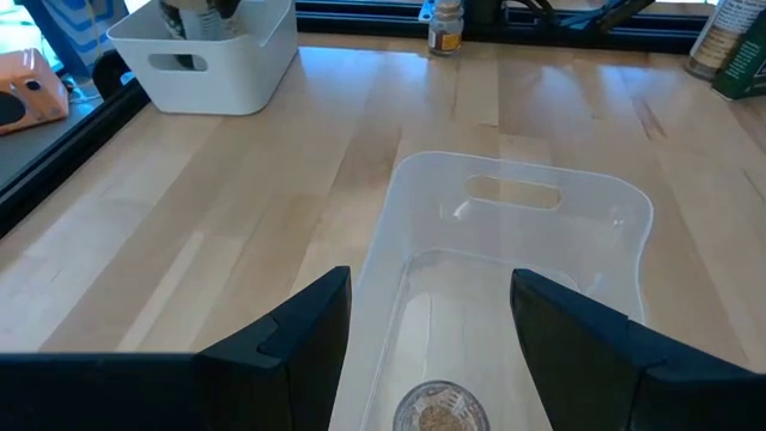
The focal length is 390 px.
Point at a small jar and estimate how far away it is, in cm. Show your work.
Position in the image: (445, 28)
Endpoints: (429, 28), (462, 28)
Size in the image = 462 - 429 = 33 px
True size ≈ 4.0 cm
Depth = focal length · true size / size in the image = 390 · 4.0 / 33 = 47.3 cm
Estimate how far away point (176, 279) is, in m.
0.272
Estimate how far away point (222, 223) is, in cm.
30.7
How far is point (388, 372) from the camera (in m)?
0.226
